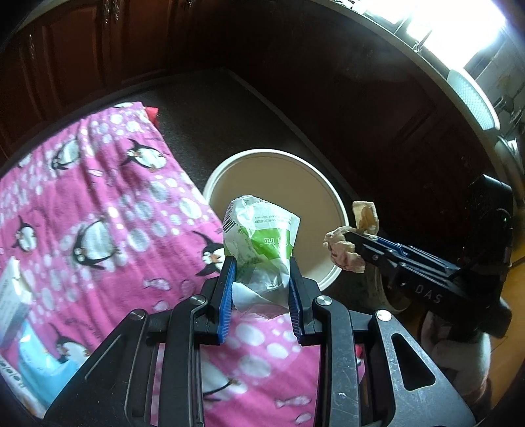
**Should the pink penguin cloth seen at <110, 230> be slid right or left to be centred horizontally, assuming the camera doesn't move?
[A] right [B] left**
A

**In this image, would the pink penguin cloth seen at <110, 230> be right or left of the green-and-white plastic wrapper?
[A] right [B] left**
B

**Hey, can you tell me if the green-and-white plastic wrapper is wider than 50 mm?
[A] Yes [B] No**
B

